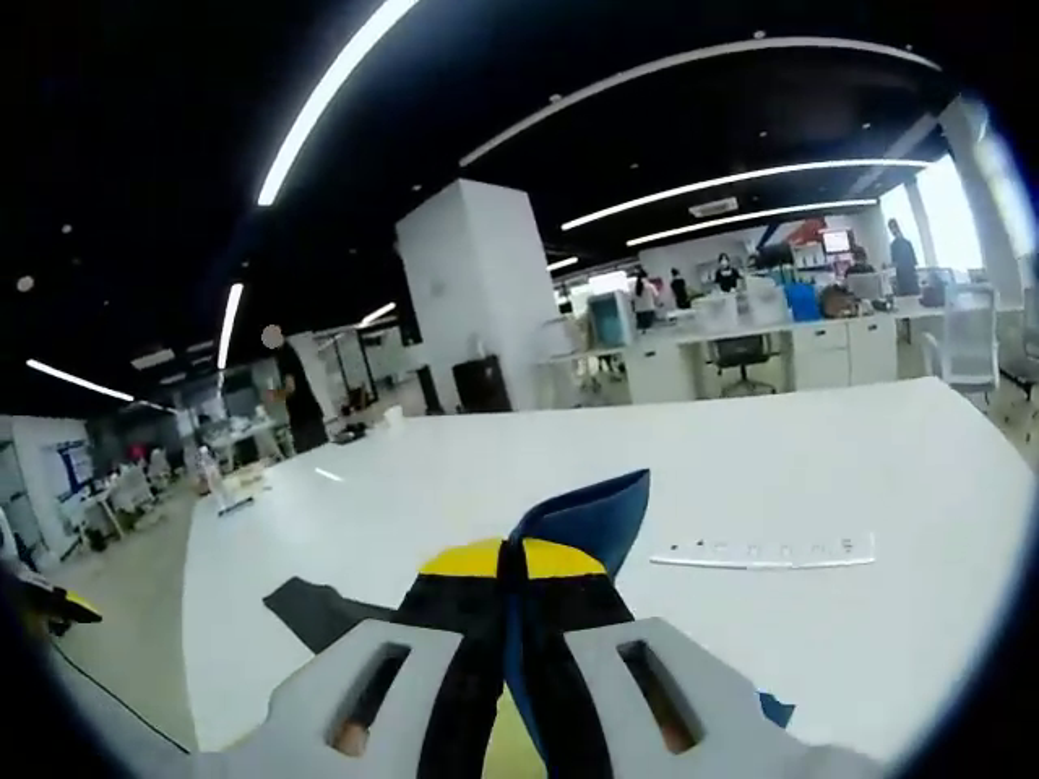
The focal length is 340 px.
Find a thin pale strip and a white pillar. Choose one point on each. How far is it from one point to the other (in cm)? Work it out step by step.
Thin pale strip: pixel (763, 554), depth ≈ 27.9 cm
White pillar: pixel (479, 292), depth ≈ 288.7 cm
Gap in the image plane ≈ 117.7 cm
Depth gap = 288.7 - 27.9 = 260.8 cm
Total distance = sqrt(gap in the image plane^2 + depth gap^2) = sqrt(117.7^2 + 260.8^2) = 286.1 cm
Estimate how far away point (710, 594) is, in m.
0.264
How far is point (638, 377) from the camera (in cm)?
223.0
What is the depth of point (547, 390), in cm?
328.0
